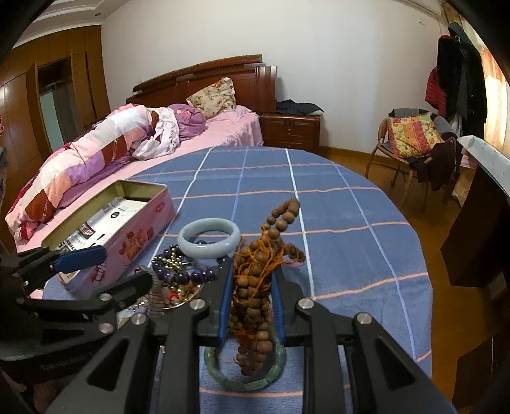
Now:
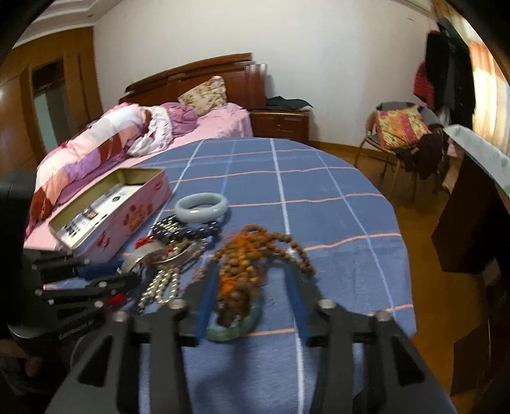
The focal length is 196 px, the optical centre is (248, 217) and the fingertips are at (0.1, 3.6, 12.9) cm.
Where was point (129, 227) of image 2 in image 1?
[127, 255]
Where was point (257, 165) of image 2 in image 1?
[272, 182]
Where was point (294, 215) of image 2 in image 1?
[316, 250]
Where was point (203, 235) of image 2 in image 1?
[211, 278]
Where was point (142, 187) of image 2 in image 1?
[141, 209]
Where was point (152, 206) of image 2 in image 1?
[153, 230]
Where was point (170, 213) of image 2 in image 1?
[173, 241]
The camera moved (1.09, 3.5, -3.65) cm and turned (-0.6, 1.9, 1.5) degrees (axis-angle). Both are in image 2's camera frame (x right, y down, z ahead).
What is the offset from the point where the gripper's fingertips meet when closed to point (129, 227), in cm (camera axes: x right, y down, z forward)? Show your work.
Same point in image 1: (127, 255)
Lens distortion: too large to triangulate
Depth by eye ≈ 23.2 cm
Right of the camera ≈ -16.2 cm
Down from the camera ≈ 1.3 cm
Offset = (right, down, depth) - fingertips = (-16.2, 1.3, 23.2) - (0.1, 3.6, 12.9) = (-16.3, -2.3, 10.3) cm
If I closed now, would that point be between the fingertips? no
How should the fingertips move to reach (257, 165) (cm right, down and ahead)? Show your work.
Same point in image 1: (272, 182)
Lens distortion: too large to triangulate
Depth by eye ≈ 35.9 cm
Right of the camera ≈ 1.7 cm
Down from the camera ≈ -9.9 cm
Offset = (right, down, depth) - fingertips = (1.7, -9.9, 35.9) - (0.1, 3.6, 12.9) = (1.6, -13.5, 23.0) cm
If I closed now, would that point be between the fingertips? no
